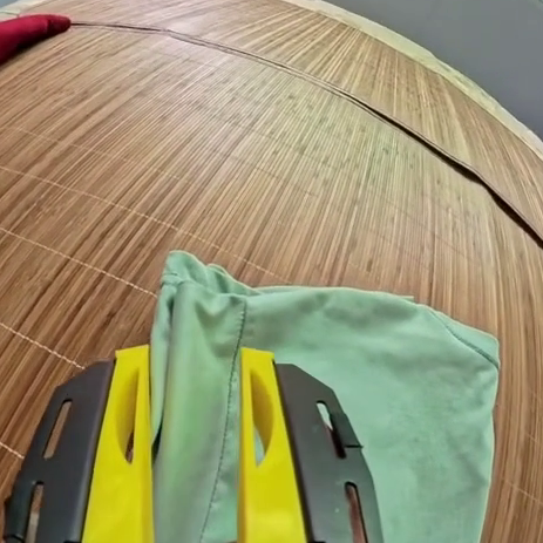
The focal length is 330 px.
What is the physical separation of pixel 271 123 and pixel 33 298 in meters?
0.351

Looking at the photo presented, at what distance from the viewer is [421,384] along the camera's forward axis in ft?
0.822

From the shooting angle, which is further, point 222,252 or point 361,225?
point 361,225

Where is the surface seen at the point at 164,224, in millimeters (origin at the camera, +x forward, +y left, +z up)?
(279, 91, 44)

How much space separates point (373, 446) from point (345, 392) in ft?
0.147

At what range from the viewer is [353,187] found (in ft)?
1.317

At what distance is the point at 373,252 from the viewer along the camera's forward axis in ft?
1.145

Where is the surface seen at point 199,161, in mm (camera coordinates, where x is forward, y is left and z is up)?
(342, 71, 119)

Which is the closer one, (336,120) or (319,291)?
(319,291)

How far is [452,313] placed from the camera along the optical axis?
348 mm

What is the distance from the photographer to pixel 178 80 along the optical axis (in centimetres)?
43.8

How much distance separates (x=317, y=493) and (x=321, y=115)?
1.671ft

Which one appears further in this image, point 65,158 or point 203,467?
point 65,158

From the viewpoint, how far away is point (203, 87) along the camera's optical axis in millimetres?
440

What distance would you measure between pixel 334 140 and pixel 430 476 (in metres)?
0.409

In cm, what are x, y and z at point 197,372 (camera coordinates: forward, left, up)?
(18.5, 4.4, -5.9)

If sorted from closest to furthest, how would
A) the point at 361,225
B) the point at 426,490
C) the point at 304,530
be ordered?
the point at 304,530, the point at 426,490, the point at 361,225

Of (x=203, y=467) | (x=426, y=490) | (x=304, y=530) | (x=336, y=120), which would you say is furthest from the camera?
(x=336, y=120)

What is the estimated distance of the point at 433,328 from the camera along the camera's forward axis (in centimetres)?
28.1

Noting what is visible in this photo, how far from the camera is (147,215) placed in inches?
11.03

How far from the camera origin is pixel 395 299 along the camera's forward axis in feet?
0.927

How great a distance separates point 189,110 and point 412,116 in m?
0.434

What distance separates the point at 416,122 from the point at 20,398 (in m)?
0.719
